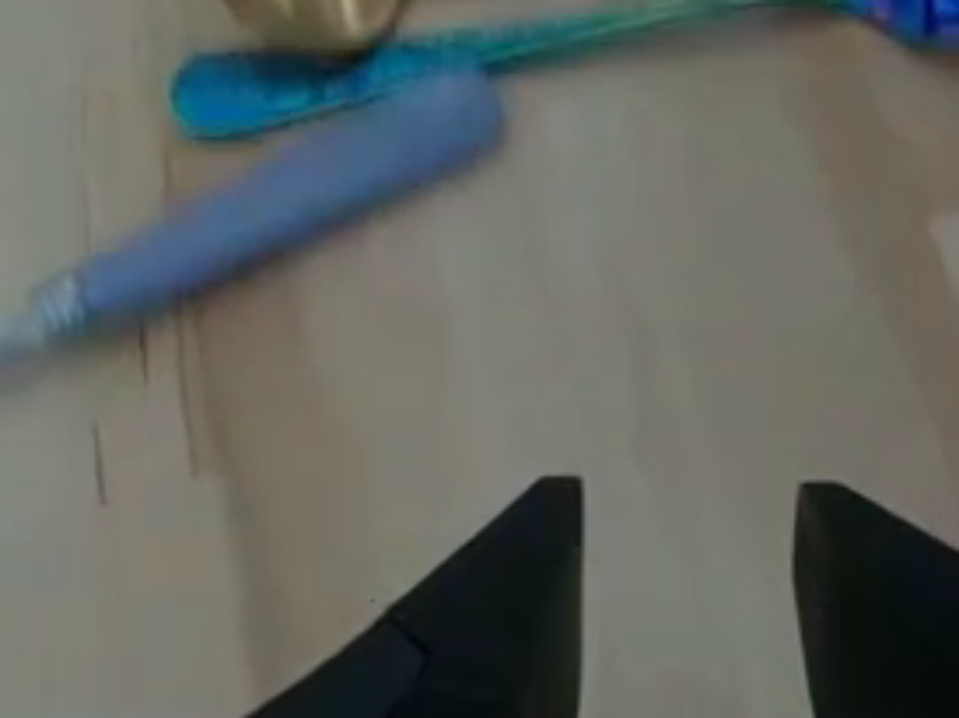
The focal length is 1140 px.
### Which of the two gets the smaller horizontal pixel coordinate, the lavender handle @ (425, 131) or the teal handle @ (243, 92)?
[a] the teal handle
[b] the lavender handle
[a] the teal handle

### If the lavender handle @ (425, 131) had been mistakenly moved to exactly where the teal handle @ (243, 92) is, which way would it need to go back in the image, left or right?
[a] right
[b] left
[a] right

